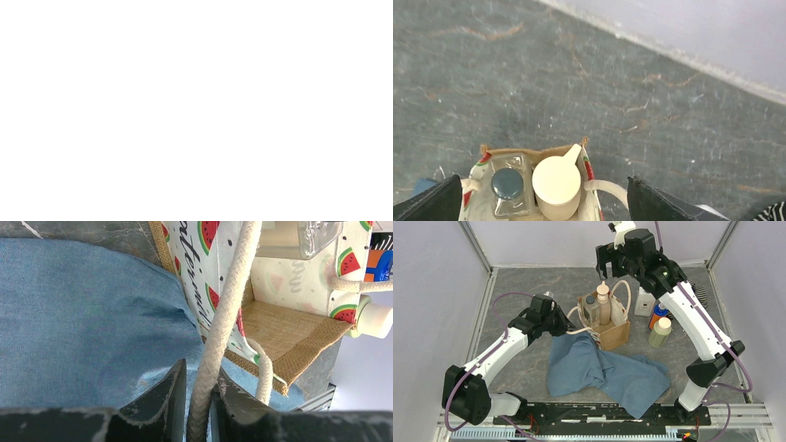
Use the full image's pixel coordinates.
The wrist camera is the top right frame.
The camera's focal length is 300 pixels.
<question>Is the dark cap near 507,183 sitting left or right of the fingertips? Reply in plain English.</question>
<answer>Relative to the end effector, the dark cap near 507,183 falls on the left.</answer>
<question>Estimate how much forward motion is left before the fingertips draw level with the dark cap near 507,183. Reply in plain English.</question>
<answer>Along the tool axis, the dark cap near 507,183 sits beyond the tool tip by 9 cm.</answer>
